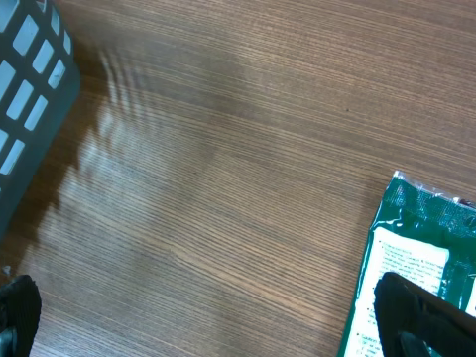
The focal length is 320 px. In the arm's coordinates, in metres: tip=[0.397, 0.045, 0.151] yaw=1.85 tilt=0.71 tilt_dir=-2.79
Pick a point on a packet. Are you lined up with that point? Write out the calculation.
Packet: at (443, 241)
Spot straight below the gripper: (220, 274)
Gap right in the picture ≈ 0.164 m
Gap up in the picture ≈ 0.024 m
Picture right, in the arm's axes = (cos(yaw), sin(yaw)) = (cos(1.85), sin(1.85)) = (-0.276, 0.961)
Picture up, in the arm's axes = (-sin(yaw), cos(yaw)) = (-0.961, -0.276)
Move = gap right × picture right + gap up × picture up = 0.164 × (-0.276, 0.961) + 0.024 × (-0.961, -0.276) = (-0.068, 0.151) m
Goal = tip + move = (0.397, 0.045) + (-0.068, 0.151) = (0.329, 0.196) m
Distance to move = √((-0.068)² + 0.151²) = 0.166 m
Lined up (within 0.02 m)? 0.166 ≥ 0.02, so no
